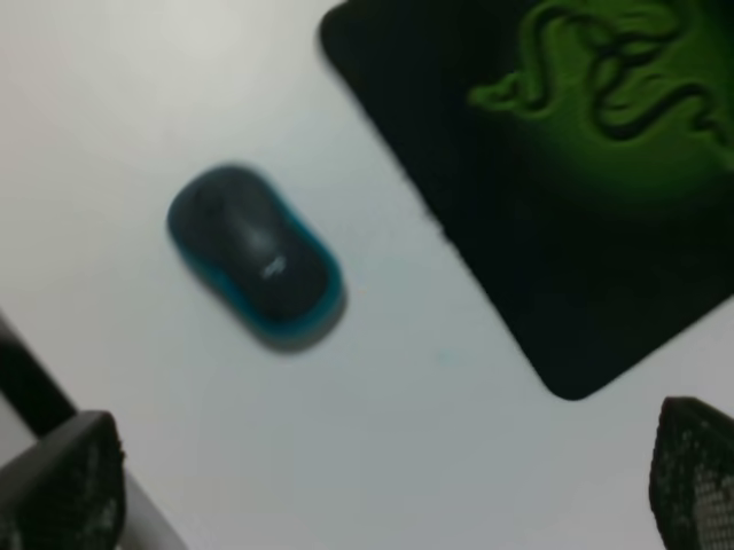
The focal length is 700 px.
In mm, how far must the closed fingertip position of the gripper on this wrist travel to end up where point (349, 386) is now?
243

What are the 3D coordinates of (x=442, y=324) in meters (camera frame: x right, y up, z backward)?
(0.038, -0.026, -0.368)

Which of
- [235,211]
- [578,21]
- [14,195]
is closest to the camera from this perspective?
[235,211]

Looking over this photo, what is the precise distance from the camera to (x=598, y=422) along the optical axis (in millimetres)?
366

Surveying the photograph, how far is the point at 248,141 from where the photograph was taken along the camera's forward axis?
376mm

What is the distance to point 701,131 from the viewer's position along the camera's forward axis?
39.1 cm

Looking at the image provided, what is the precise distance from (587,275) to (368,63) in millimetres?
166

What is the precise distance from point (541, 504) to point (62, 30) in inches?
13.98

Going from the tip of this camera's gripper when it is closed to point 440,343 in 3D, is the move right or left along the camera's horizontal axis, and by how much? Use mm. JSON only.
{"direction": "right", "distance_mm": 35}

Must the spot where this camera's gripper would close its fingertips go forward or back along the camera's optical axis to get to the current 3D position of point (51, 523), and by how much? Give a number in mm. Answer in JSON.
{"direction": "back", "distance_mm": 20}

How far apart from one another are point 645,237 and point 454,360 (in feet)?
0.405

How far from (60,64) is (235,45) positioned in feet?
0.305

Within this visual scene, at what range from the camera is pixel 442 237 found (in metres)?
0.374

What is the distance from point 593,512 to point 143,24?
0.350m

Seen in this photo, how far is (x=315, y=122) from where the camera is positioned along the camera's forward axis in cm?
38.0

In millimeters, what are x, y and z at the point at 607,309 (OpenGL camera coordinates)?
(126, -18, -373)

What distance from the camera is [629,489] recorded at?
363mm

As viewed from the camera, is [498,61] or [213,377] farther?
[498,61]

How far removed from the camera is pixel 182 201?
0.344 m

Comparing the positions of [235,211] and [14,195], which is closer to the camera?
[235,211]

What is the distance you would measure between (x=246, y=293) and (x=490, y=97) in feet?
0.572

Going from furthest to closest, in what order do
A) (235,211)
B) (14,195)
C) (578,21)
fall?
(578,21) > (14,195) > (235,211)

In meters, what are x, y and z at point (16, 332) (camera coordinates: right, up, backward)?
(-0.177, -0.029, -0.355)

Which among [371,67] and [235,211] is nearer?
[235,211]

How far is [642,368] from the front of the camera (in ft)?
1.219

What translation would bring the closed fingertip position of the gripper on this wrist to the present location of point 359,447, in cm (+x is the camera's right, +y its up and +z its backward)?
(-0.8, -5.8, -23.7)

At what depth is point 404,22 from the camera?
1.283 ft
